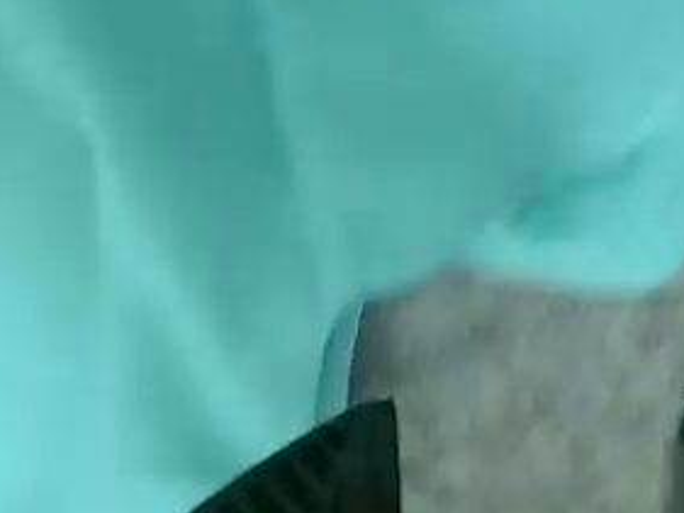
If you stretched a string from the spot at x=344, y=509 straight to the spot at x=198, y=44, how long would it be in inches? Approximately 3.1 inches
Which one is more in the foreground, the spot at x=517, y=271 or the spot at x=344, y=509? The spot at x=344, y=509
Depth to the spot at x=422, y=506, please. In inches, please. Approximately 7.6 inches
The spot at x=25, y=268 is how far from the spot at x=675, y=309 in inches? Approximately 4.1 inches
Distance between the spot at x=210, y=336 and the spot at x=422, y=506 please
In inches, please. Approximately 1.9 inches
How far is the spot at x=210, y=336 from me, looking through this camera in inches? Approximately 7.3 inches
